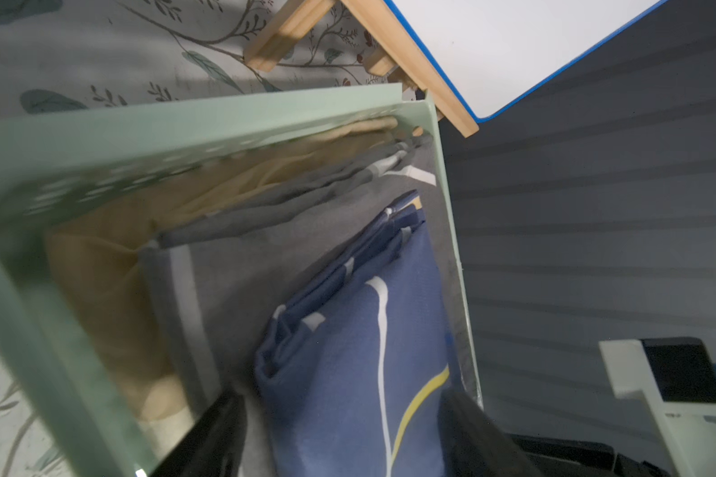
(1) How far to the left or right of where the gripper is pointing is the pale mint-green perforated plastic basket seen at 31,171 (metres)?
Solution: Left: 0.058 metres
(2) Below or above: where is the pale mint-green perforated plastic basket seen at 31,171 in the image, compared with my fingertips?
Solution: Above
